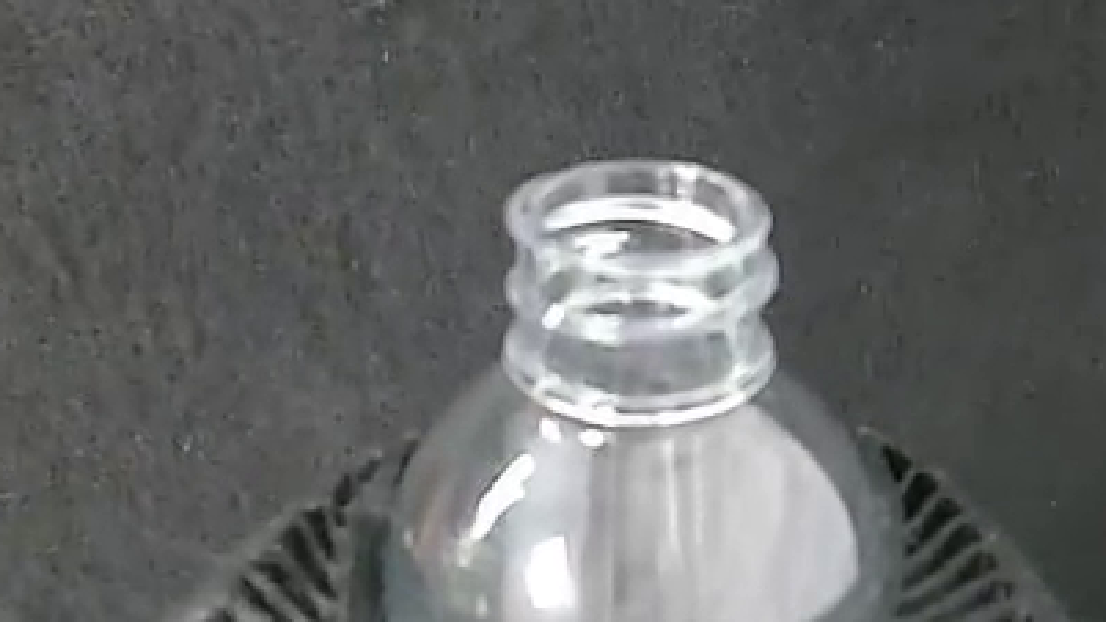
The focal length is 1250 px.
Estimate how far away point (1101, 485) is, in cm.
22.1
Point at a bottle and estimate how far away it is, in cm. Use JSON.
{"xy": [639, 551], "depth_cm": 10.5}
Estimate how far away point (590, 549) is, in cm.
10.5
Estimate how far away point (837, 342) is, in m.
0.22
